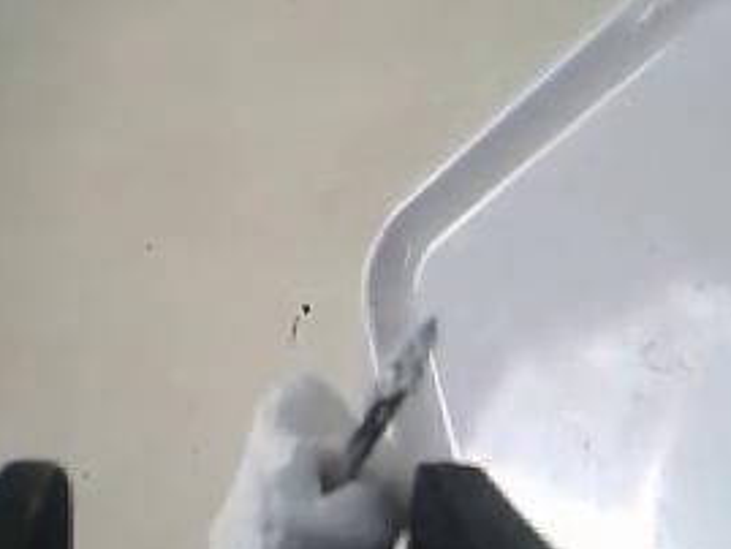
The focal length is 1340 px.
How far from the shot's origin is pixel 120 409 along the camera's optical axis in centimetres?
59.6

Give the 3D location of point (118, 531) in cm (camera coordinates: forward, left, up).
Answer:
(56.5, 10.4, -10.8)

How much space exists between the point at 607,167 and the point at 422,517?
296mm

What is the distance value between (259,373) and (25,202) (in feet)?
1.027

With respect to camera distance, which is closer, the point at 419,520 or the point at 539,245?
the point at 419,520

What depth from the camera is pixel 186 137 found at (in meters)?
0.627

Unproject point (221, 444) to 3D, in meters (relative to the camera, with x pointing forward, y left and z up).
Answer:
(0.519, 0.056, -0.066)

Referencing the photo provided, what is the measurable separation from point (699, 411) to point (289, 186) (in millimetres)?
234

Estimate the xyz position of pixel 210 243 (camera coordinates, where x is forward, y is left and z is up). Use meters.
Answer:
(0.576, 0.067, 0.013)

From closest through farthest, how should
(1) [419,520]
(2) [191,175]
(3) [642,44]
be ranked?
(1) [419,520] < (3) [642,44] < (2) [191,175]

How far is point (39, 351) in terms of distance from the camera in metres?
0.687

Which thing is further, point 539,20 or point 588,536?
point 539,20

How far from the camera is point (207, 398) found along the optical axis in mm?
539

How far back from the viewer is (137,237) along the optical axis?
2.090 feet

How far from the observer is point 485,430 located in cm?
40.3

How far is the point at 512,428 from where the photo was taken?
0.394 metres

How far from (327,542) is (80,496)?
0.500 meters

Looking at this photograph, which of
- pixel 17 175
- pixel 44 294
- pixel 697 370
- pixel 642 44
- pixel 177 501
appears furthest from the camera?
pixel 17 175

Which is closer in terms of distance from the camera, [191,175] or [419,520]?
[419,520]

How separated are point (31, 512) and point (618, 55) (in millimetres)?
325

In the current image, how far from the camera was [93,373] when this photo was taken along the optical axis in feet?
2.067

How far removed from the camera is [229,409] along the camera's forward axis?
0.523 metres

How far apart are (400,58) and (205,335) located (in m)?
0.144
